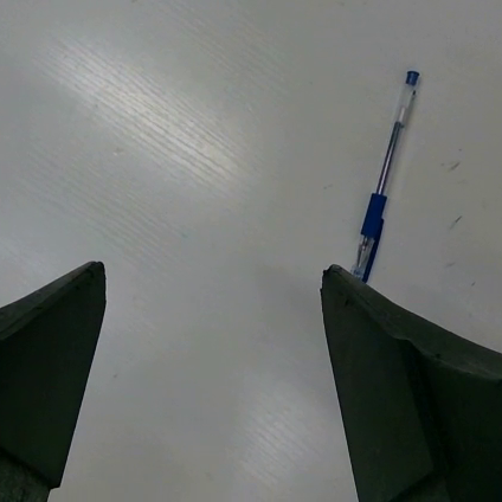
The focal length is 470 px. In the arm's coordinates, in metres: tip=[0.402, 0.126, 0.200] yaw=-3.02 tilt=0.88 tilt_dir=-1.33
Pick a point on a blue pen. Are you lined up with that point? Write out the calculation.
Blue pen: pixel (379, 188)
Spot straight below the gripper: (258, 241)
Error right in the picture: about 0.082 m
Error up in the picture: about 0.036 m
Picture right, in the arm's axes = (cos(yaw), sin(yaw)) = (cos(-3.02), sin(-3.02)) = (-0.993, -0.121)
Picture up, in the arm's axes = (-sin(yaw), cos(yaw)) = (0.121, -0.993)
Move = error right * picture right + error up * picture up = 0.082 * (-0.993, -0.121) + 0.036 * (0.121, -0.993) = (-0.077, -0.046) m
New position = tip + move = (0.402, 0.126) + (-0.077, -0.046) = (0.325, 0.080) m
Length of the move = sqrt((-0.077)^2 + (-0.046)^2) = 0.090 m
Lined up (within 0.02 m)? 0.090 >= 0.02, so no
